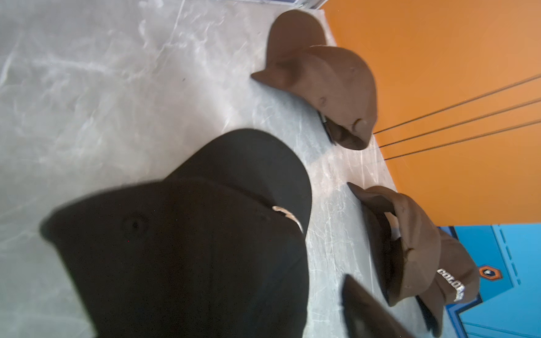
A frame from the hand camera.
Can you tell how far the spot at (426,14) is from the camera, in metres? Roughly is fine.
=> Approx. 0.42 metres.
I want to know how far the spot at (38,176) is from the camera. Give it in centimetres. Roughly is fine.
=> Approx. 11 centimetres.
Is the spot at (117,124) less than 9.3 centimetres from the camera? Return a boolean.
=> False
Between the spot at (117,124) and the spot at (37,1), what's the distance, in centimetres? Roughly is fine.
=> Approx. 9 centimetres.
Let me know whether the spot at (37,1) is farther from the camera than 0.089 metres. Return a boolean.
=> True
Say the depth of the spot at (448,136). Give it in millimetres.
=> Approx. 478 millimetres.
